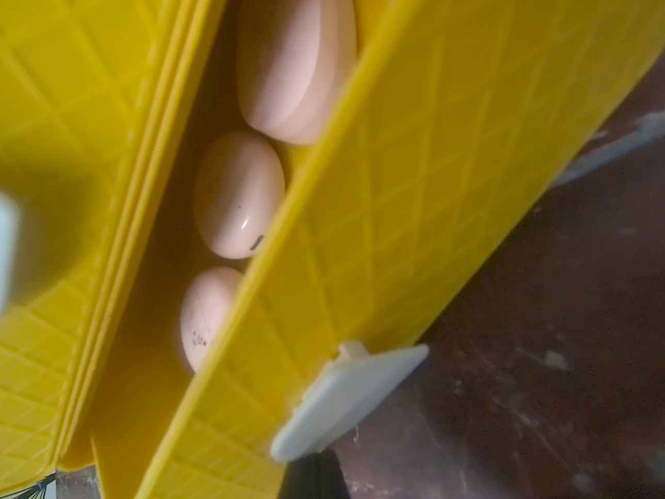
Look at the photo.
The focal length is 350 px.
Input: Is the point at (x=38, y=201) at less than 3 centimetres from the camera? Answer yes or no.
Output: no
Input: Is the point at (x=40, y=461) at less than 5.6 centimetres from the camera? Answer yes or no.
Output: no
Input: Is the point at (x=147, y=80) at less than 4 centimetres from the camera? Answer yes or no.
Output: no
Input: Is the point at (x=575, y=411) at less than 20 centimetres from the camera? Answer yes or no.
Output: yes
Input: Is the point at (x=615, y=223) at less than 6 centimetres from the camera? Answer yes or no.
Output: no
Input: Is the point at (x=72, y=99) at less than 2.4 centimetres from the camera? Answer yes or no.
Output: no
